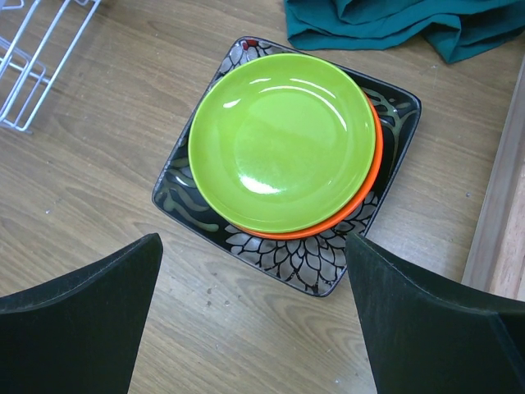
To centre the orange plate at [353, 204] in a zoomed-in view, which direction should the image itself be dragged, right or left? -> Left.
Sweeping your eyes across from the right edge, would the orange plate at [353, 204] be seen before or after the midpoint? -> Before.
